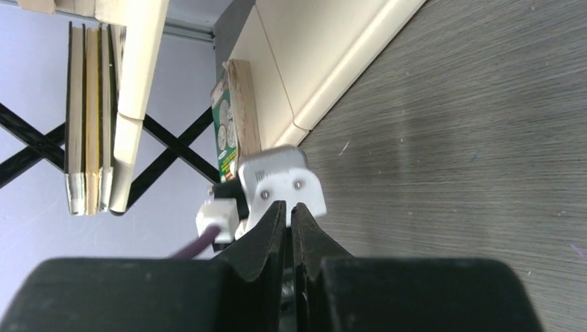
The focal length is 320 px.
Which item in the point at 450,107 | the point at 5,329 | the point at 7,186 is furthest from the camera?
the point at 7,186

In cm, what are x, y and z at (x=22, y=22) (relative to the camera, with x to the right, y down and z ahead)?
(-53.1, -28.0, 62.8)

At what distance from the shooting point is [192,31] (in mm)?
793

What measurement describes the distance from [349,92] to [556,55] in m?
0.20

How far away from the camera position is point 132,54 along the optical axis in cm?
25.9

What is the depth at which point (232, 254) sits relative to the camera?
85 millimetres

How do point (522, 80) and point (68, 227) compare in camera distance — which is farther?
point (68, 227)

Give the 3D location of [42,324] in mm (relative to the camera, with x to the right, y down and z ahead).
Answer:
(-24, 15, 30)

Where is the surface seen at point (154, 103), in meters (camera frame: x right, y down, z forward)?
(-0.323, -0.145, 0.746)

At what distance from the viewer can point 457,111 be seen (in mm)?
266

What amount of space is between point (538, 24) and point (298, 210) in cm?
21.7

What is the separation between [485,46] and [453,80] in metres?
0.03

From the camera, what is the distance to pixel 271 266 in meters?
0.08

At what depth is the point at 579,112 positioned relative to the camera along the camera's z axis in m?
0.20

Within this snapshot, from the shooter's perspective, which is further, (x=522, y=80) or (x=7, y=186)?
(x=7, y=186)

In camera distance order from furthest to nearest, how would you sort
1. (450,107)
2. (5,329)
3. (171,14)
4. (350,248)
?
(171,14) > (350,248) > (450,107) > (5,329)

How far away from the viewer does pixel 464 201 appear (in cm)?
26.2

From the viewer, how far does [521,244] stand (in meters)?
0.23

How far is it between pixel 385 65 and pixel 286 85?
0.510 feet

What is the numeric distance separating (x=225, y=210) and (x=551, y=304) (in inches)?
8.78

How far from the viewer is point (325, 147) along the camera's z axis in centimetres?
41.2

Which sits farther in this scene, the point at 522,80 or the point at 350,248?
the point at 350,248

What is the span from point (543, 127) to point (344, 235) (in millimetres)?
227
